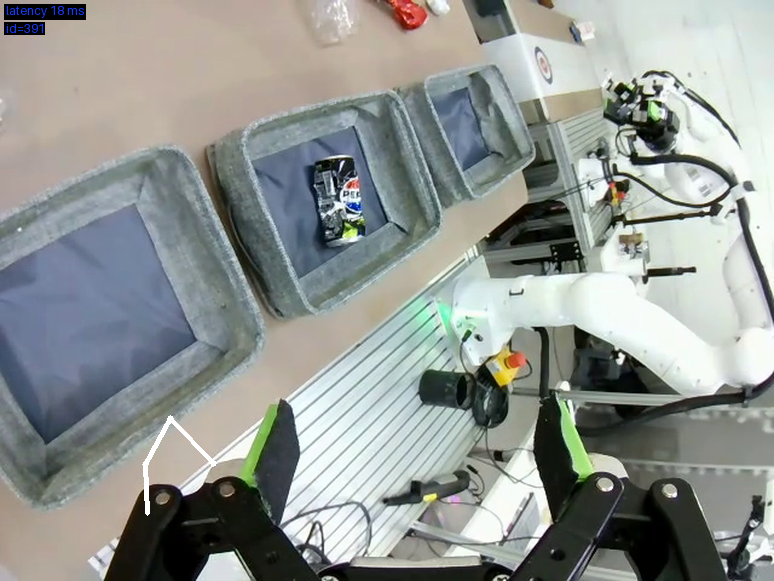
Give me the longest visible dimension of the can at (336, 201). 11.2 cm
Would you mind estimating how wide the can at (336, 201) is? 5.8 cm
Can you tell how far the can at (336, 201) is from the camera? 54.6 cm
